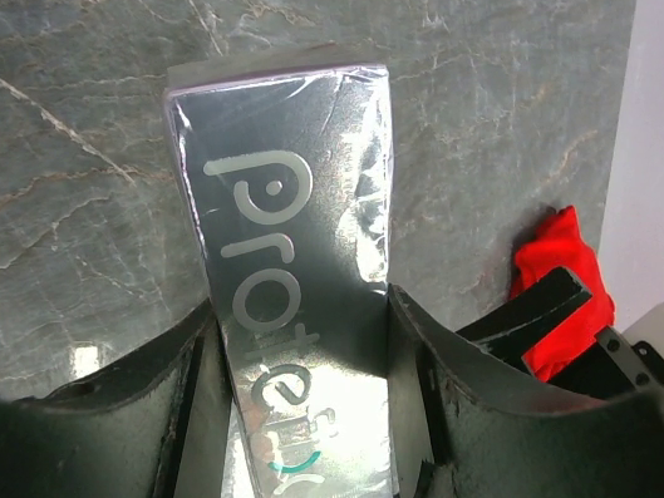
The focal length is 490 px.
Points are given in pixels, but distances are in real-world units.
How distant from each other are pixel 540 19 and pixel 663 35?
32.6 cm

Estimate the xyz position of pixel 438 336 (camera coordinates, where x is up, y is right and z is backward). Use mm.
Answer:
(-18, 21, -101)

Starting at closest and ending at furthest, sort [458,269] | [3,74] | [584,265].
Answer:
[3,74]
[458,269]
[584,265]

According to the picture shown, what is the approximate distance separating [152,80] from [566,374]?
0.806ft

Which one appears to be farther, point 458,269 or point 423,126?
point 458,269

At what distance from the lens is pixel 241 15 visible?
0.812ft

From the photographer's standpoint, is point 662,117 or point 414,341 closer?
point 414,341

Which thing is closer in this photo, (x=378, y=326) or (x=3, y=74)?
(x=378, y=326)

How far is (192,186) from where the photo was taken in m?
0.10

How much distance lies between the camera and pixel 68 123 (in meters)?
0.20

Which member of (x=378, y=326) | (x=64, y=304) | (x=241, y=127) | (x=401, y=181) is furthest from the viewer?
(x=401, y=181)

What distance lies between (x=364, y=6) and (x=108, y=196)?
0.20 meters

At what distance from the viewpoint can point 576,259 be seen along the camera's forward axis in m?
0.54

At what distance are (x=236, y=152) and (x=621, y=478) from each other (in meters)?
0.08

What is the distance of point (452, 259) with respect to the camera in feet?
1.45

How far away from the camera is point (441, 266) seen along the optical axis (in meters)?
0.43

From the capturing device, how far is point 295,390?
0.434ft

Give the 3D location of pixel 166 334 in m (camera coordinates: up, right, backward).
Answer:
(-0.018, -0.035, -0.102)

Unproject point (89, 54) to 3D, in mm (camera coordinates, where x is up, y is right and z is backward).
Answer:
(82, -102, -201)

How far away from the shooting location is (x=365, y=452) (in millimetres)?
154

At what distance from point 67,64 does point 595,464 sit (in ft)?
0.73

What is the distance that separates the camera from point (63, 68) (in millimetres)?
195

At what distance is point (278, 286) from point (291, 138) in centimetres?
3.5
